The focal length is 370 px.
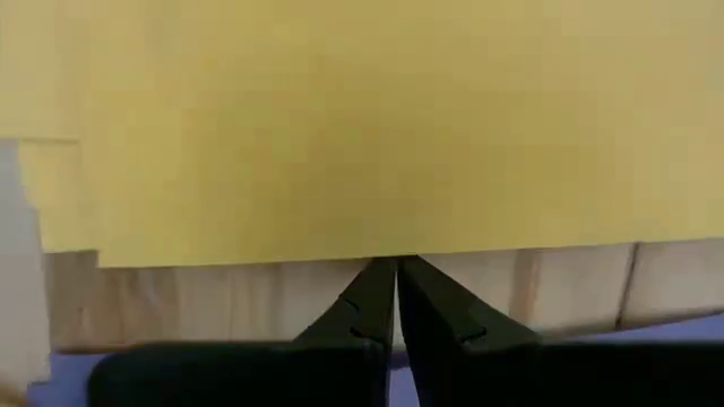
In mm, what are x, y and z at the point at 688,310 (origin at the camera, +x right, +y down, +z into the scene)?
(117, 37, 131)

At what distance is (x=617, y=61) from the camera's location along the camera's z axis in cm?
10.5

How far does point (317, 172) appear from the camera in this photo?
9.8cm

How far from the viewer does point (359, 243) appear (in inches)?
4.07

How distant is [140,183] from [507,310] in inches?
4.34

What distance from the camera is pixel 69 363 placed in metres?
0.094

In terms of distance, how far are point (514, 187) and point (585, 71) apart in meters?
0.038

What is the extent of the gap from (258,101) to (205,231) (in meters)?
0.036

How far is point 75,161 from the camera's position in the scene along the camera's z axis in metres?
0.086

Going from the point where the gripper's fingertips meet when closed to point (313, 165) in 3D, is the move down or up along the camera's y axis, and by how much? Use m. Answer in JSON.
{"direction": "up", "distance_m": 0.030}

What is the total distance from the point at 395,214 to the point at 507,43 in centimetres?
5.6

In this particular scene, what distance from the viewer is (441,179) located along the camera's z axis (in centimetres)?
10.4

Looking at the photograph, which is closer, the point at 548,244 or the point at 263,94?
the point at 263,94

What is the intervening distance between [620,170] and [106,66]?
14.3 centimetres

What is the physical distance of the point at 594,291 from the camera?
4.75 inches

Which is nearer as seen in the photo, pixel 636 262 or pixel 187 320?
pixel 187 320

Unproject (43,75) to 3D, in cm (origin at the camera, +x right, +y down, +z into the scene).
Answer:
(-7.4, -3.0, 8.3)

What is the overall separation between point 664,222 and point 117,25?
0.539 ft

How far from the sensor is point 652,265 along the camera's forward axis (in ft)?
0.405

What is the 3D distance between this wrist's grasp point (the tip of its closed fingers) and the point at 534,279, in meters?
0.044

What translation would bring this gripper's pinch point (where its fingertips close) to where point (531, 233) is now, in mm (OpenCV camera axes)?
(40, -11, 2)

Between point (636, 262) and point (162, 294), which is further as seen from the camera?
point (636, 262)

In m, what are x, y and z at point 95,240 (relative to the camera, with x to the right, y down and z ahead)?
(-0.066, 0.008, 0.090)

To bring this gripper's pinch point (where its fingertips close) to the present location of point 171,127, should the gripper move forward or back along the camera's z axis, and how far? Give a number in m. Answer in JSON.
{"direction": "back", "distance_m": 0.020}

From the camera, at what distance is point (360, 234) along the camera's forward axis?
0.338 ft
